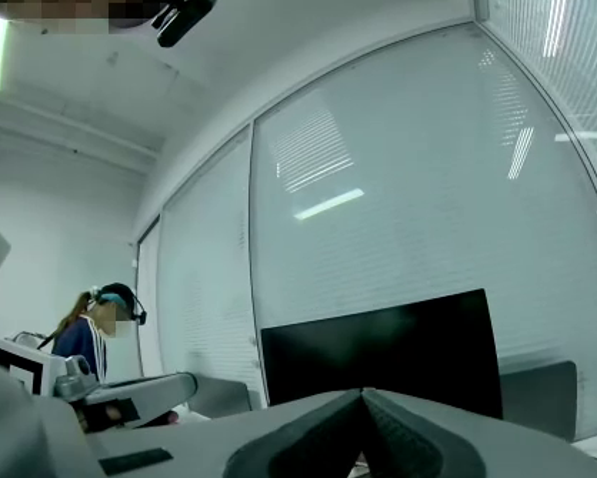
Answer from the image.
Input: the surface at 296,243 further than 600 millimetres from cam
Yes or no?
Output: yes
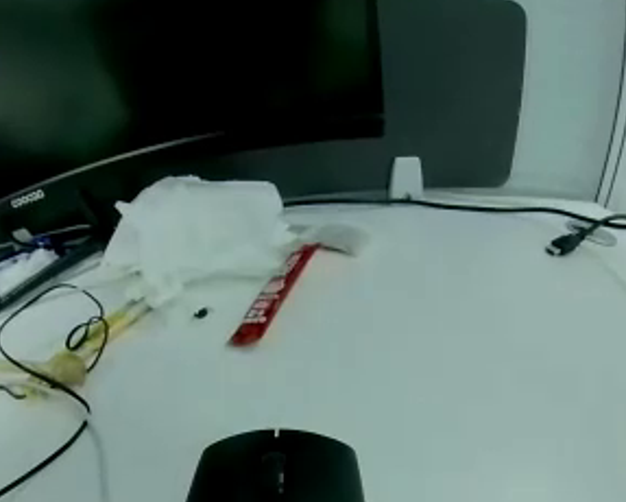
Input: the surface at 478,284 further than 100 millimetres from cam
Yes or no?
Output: yes
